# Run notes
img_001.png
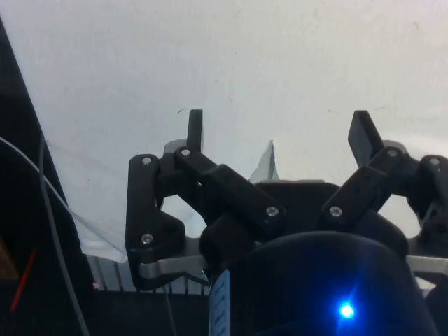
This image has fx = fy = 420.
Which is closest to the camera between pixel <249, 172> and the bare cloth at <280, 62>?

bare cloth at <280, 62>

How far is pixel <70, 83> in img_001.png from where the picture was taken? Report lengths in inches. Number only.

24.8

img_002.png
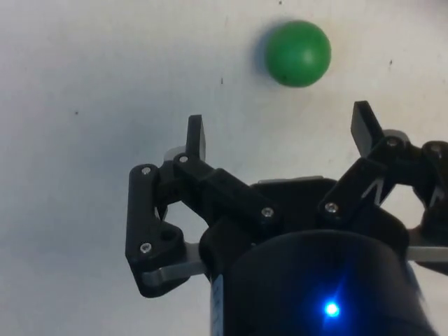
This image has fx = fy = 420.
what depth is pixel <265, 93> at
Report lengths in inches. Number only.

12.9

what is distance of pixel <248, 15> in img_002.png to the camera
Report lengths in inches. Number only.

11.4

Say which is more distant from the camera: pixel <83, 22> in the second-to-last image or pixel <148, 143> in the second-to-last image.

pixel <148, 143> in the second-to-last image

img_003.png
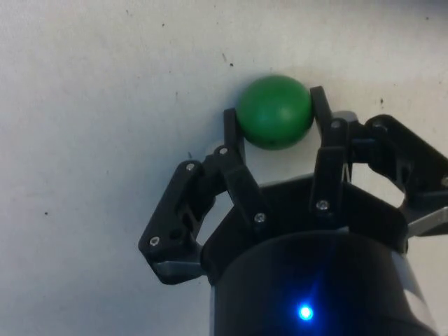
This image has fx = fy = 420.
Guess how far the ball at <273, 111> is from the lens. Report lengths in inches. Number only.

8.8

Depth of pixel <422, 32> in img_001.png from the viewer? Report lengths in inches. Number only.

21.6

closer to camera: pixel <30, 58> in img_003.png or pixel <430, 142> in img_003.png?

pixel <30, 58> in img_003.png

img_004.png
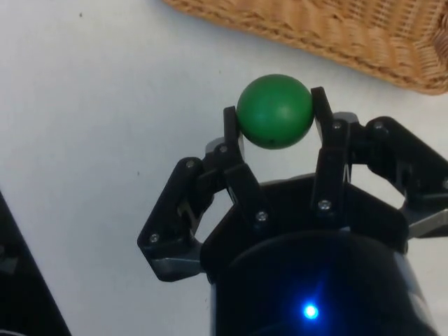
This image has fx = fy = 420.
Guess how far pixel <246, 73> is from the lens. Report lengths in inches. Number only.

17.5

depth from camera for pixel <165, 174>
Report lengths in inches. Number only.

20.3

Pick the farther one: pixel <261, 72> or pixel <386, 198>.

pixel <386, 198>

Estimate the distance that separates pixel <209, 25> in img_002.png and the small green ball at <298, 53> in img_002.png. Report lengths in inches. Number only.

2.6

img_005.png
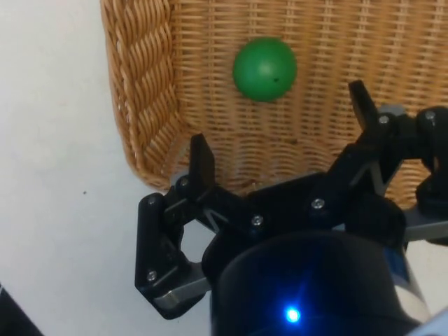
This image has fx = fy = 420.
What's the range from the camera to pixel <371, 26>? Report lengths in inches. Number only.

11.6

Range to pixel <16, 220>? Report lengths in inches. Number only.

17.4

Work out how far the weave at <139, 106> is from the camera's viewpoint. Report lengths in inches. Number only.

12.0

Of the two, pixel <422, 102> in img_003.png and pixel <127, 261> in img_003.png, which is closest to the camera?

pixel <422, 102> in img_003.png

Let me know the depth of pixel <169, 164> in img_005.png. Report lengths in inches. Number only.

13.1

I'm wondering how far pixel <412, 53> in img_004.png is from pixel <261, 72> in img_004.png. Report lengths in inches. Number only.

5.6

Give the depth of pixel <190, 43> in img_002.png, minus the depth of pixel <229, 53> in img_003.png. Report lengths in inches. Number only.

2.2

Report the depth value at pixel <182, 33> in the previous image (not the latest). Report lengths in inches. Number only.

16.9

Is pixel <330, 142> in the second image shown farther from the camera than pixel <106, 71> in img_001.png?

no

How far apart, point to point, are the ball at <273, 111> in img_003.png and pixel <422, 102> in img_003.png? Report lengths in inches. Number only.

4.2

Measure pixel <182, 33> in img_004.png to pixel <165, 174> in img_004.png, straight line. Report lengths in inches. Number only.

6.6

